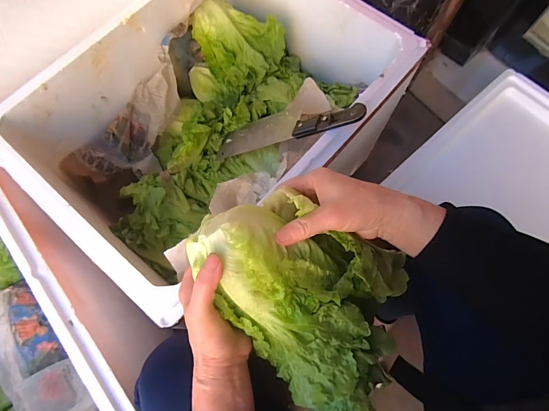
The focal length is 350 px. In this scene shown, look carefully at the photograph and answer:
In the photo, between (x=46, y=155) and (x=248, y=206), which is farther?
(x=46, y=155)

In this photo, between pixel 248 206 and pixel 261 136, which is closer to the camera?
pixel 248 206

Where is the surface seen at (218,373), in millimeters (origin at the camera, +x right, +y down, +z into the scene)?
(-52, 154, 319)

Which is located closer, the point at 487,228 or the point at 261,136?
the point at 487,228

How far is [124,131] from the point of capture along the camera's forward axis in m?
0.700

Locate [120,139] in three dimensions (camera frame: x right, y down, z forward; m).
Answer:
(-0.309, -0.133, 0.697)

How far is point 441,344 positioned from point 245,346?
248 mm

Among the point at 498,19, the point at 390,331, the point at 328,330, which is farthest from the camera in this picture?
the point at 498,19

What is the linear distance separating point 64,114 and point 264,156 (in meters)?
0.368

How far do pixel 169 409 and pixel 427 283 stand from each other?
0.345 meters

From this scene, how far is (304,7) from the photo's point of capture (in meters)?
0.680

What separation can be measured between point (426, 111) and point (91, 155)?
0.890 m

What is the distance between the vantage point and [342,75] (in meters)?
0.746

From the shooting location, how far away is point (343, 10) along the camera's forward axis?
2.044 feet

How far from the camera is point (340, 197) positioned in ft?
1.082

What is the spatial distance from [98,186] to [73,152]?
0.147 metres

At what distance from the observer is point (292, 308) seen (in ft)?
1.024

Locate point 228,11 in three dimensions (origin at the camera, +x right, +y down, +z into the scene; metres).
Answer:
(-0.088, -0.369, 0.672)

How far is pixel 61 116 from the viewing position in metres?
0.622

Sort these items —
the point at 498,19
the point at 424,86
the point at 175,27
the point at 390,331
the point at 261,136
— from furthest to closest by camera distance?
the point at 424,86
the point at 498,19
the point at 390,331
the point at 175,27
the point at 261,136

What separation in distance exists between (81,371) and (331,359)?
310mm

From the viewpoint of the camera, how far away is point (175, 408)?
0.401 m

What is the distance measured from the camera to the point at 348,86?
0.710 m
